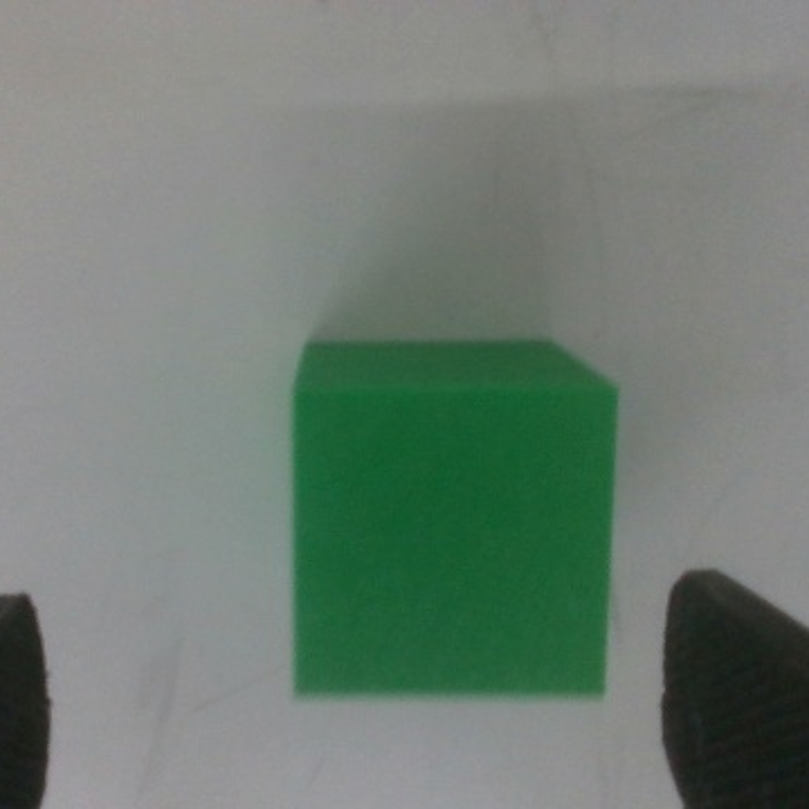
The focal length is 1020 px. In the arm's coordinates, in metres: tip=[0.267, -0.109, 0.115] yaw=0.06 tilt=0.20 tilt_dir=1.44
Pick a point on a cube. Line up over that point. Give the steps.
Cube: pixel (450, 517)
Going straight down, the gripper lands at: (347, 566)
Offset right in the picture ≈ 0.015 m
Offset up in the picture ≈ 0.007 m
Picture right, in the arm's axes = (cos(yaw), sin(yaw)) = (cos(0.06), sin(0.06)) = (0.998, 0.060)
Picture up, in the arm's axes = (-sin(yaw), cos(yaw)) = (-0.060, 0.998)
Move = offset right * picture right + offset up * picture up = 0.015 * (0.998, 0.060) + 0.007 * (-0.060, 0.998) = (0.015, 0.008) m
Target = tip + move = (0.267, -0.109) + (0.015, 0.008) = (0.282, -0.101) m
Length of the move = sqrt(0.015^2 + 0.008^2) = 0.017 m
Lined up already (within 0.02 m)? 0.017 < 0.02, so yes
